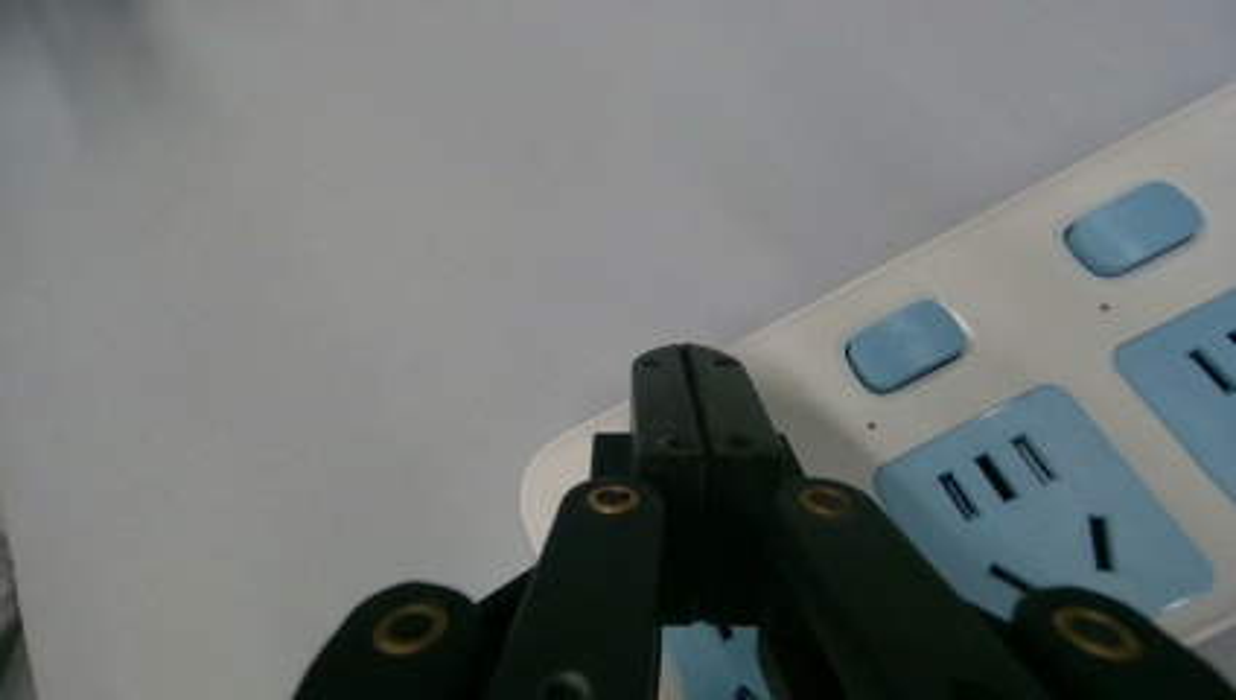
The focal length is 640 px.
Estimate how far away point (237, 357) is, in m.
0.184
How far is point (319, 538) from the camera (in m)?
0.158
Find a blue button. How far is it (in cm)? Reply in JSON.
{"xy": [1147, 220], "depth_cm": 10.4}
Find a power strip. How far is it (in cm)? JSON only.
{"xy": [1062, 298], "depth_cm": 10.4}
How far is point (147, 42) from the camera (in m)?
0.251
